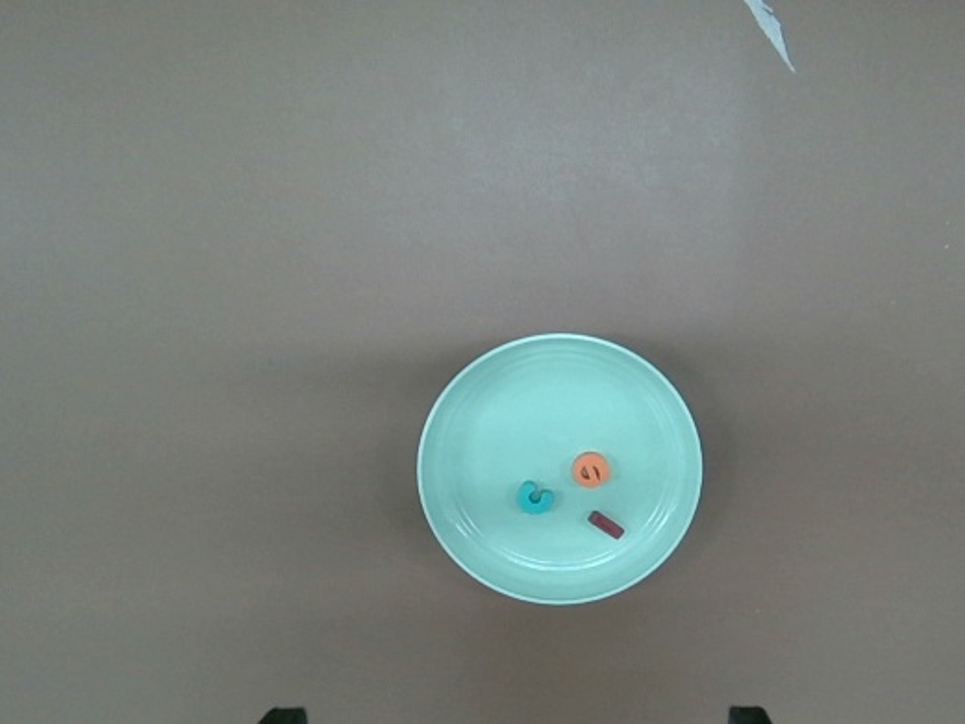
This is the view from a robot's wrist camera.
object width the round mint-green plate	19.7 centimetres
